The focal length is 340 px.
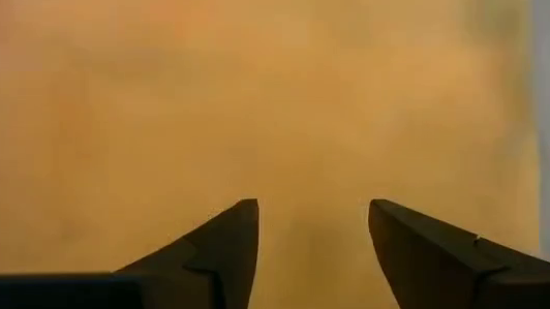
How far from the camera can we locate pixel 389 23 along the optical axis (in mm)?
159

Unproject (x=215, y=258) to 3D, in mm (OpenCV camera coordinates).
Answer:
(-11, 20, 64)

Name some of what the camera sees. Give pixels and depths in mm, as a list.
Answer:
- cloth (304, 95): 148 mm

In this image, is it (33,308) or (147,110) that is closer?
(33,308)

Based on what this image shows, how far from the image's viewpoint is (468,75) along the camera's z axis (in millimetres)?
157

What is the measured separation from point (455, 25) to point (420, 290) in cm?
13.8

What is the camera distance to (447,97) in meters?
0.15

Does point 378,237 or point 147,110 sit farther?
point 147,110

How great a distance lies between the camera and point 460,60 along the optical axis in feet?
0.52

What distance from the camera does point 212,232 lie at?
7.5 cm

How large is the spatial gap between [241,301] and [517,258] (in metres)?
0.06

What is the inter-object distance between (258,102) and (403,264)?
0.09 meters

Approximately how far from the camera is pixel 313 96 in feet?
0.49

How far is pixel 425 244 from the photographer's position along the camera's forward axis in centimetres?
7.2

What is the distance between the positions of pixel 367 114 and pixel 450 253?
9.3 centimetres

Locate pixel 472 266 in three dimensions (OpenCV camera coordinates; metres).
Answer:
(0.035, 0.020, 0.059)

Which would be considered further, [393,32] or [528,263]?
[393,32]

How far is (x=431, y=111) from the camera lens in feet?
0.50
